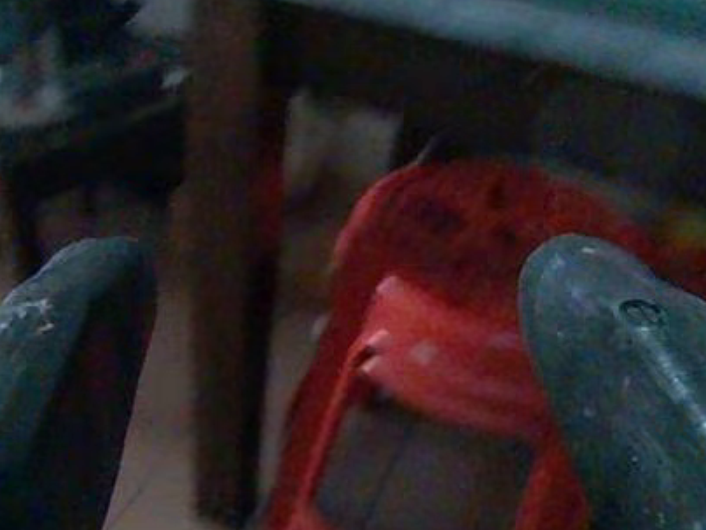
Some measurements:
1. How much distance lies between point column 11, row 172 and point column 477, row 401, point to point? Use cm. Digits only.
58.3
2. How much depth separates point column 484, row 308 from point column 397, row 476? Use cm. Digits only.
33.2
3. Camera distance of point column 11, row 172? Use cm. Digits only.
79.8
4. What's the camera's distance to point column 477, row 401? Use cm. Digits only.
58.7
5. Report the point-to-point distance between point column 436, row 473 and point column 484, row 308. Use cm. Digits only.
41.0
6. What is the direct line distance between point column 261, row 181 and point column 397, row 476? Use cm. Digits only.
49.3
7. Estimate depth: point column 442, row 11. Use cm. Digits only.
40.1
